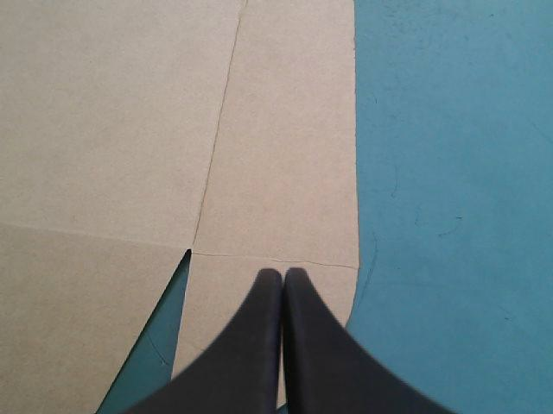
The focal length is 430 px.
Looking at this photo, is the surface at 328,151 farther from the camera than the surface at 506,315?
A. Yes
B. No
A. Yes
